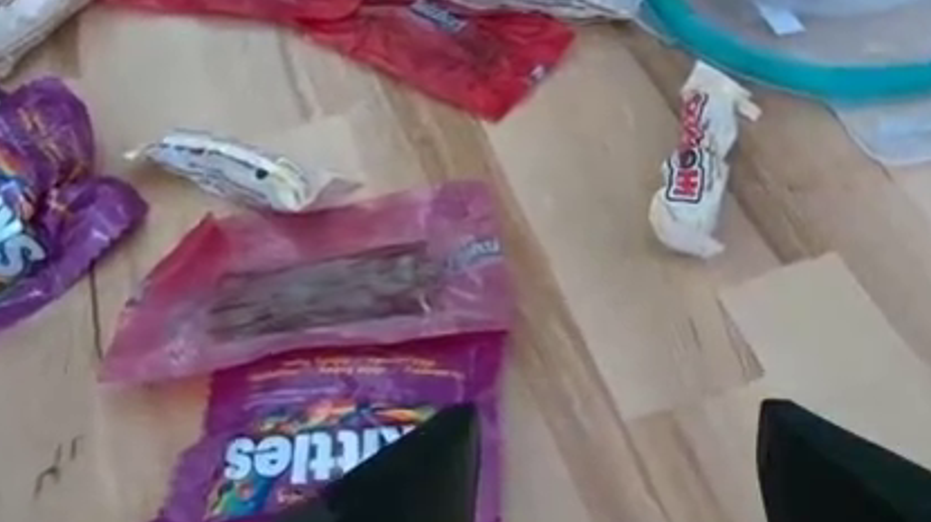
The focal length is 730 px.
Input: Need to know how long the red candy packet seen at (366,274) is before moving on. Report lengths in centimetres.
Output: 10.7 cm
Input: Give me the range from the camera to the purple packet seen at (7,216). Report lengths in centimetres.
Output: 20.4 cm
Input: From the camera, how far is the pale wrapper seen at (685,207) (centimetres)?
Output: 22.2 cm
